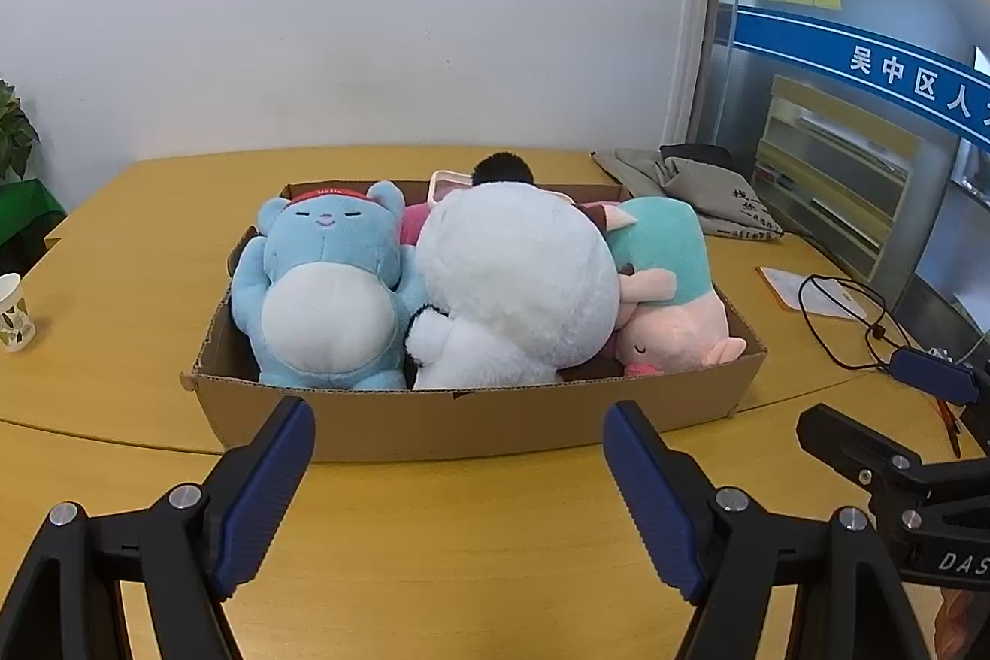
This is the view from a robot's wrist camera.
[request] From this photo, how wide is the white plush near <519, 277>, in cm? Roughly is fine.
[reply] The white plush near <519, 277>: about 14 cm.
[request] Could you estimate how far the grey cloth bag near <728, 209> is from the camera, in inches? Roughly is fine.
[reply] It's roughly 29 in from the lens.
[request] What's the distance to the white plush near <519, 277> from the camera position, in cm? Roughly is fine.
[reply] Roughly 30 cm.
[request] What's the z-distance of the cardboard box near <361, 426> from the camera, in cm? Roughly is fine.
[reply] About 29 cm.
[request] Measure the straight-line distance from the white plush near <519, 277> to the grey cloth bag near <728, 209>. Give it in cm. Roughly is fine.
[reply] About 64 cm.
